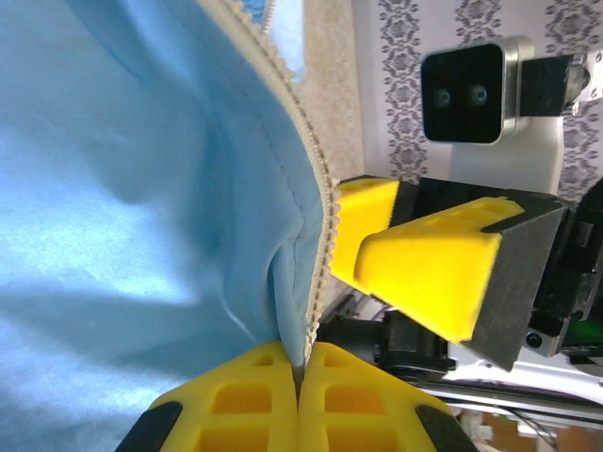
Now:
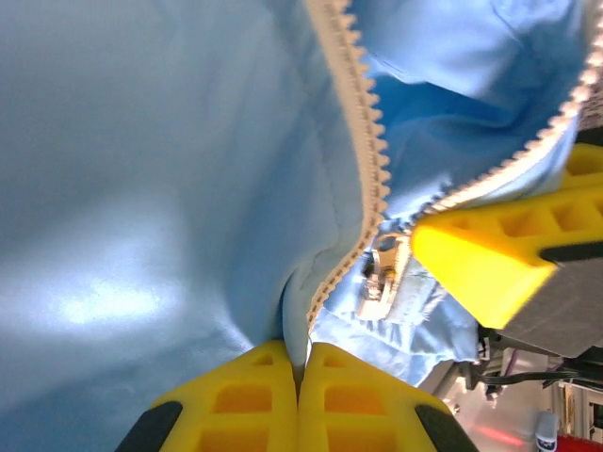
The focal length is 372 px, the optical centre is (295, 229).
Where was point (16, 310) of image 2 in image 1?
out of view
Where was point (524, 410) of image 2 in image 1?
hidden
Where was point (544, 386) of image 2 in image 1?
hidden
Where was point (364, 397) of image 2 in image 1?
on the gripper
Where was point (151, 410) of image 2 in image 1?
on the gripper
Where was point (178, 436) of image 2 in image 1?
on the gripper
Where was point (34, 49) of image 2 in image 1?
out of view
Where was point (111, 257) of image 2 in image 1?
out of view
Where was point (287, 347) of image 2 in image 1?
on the gripper
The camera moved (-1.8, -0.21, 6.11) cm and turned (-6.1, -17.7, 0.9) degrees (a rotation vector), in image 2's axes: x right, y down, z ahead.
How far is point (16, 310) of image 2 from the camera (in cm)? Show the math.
In image 1: out of view, so can't triangulate
Depth by eye ≈ 10.1 cm
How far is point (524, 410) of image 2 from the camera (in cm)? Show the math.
In image 1: hidden, so can't triangulate
Depth by eye ≈ 55.2 cm
